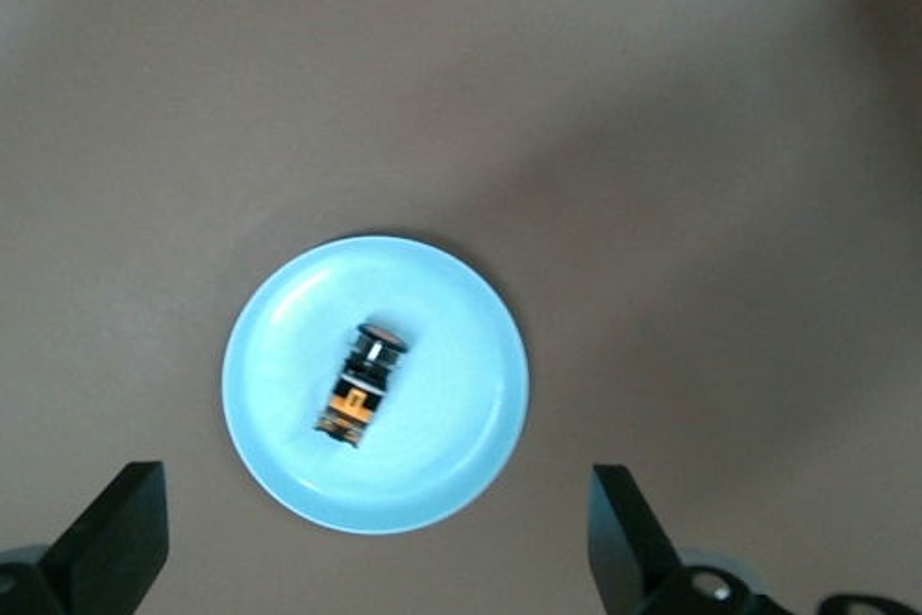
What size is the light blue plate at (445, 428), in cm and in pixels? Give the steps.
Physical size ≈ 18.5 cm
Edge pixels: (223, 385), (526, 385)
Size in pixels = 526 − 223 = 303 px
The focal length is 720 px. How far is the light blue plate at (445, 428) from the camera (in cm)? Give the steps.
Distance from the camera = focal length × physical size ÷ size in pixels = 720 × 18.5 ÷ 303 = 44.0 cm
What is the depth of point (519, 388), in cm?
44.0
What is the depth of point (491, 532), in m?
0.466
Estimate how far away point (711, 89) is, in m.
0.450
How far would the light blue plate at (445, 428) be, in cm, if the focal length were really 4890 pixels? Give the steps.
Distance from the camera = focal length × physical size ÷ size in pixels = 4890 × 18.5 ÷ 303 = 298.6 cm
